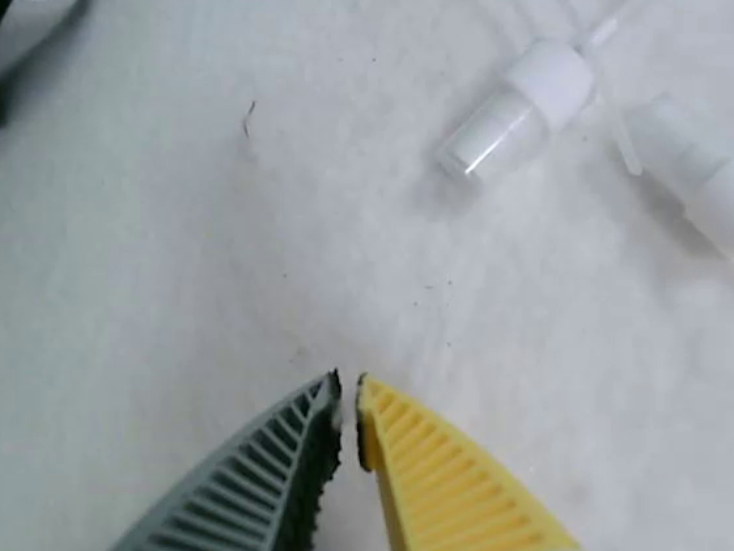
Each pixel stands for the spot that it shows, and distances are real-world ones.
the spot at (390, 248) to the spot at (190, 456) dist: 3.3in.
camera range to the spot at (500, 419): 6.1in.
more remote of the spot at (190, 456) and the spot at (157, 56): The spot at (157, 56).
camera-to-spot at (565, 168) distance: 6.7in.
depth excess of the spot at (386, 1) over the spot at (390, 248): 1.1in.
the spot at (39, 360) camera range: 7.8in.
